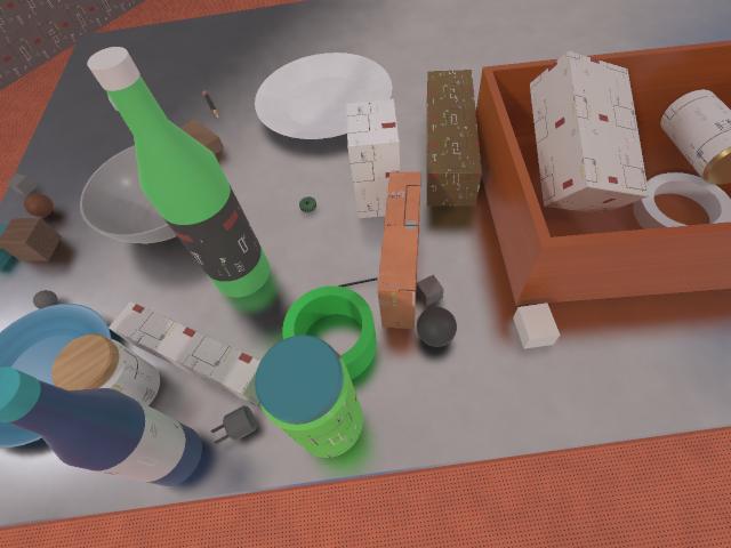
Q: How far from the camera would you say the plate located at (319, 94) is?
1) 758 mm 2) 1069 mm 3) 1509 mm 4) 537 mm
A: 1
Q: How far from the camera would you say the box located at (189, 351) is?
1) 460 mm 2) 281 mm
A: 1
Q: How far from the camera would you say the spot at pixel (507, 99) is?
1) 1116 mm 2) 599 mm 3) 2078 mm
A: 2
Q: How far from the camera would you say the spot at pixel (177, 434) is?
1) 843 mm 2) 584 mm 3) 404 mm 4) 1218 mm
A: 3
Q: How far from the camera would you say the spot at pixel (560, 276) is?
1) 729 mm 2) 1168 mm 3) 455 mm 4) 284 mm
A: 3
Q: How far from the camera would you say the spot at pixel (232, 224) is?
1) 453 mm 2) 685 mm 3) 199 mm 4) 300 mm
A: 1
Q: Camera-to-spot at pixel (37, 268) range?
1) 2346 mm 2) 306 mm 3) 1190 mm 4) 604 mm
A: 4
